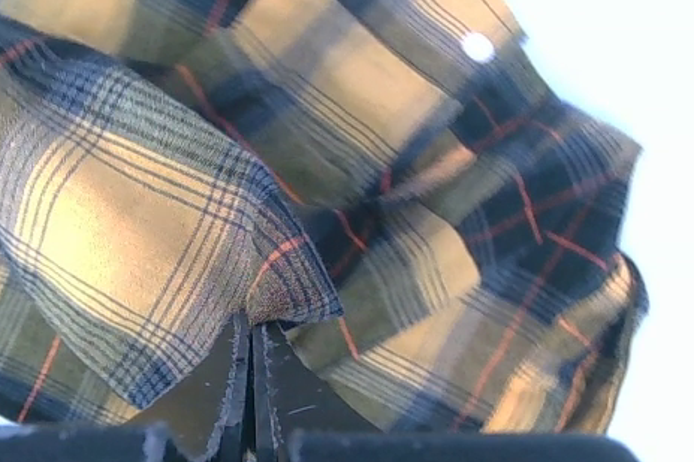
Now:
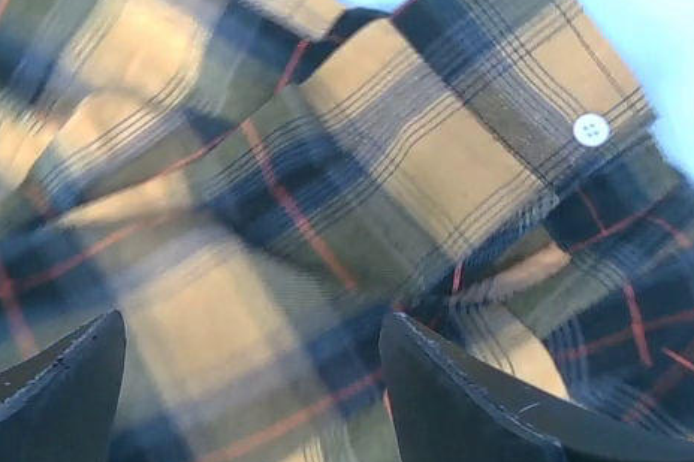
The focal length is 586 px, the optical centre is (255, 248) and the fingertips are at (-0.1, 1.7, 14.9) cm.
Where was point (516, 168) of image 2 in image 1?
[422, 83]
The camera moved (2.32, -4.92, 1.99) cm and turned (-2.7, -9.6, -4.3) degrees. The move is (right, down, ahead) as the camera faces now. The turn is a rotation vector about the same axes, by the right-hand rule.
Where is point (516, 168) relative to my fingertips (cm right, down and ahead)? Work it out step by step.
Same point in image 1: (422, 83)
Lens distortion: small
With the camera's turn undone = (422, 83) rotated by (2.7, 9.6, 4.3) degrees = (552, 58)
Parallax in y = 58 - 168 = -110 px
Pixels from centre = 58 - 248 = -190 px
Depth = (focal length * move down - pixels from centre * move ahead) / parallax = (586 * (-4.92) - (-190) * 1.99) / (-110) = (-2883.12 - (-378.1)) / (-110) = -2505.02 / (-110) = 22.8 cm
Right of the camera = (x - centre x) * depth / focal length = (516 - 255) * 22.8 / 586 = 10.2 cm
Down from the camera = (y - centre y) * depth / focal length = (168 - 248) * 22.8 / 586 = -3.1 cm
Offset = (right, down, depth) - fingertips = (10.2, -3.1, 22.8) - (-0.1, 1.7, 14.9) = (10.3, -4.8, 7.9) cm
Would the fingertips close on that exact spot? no
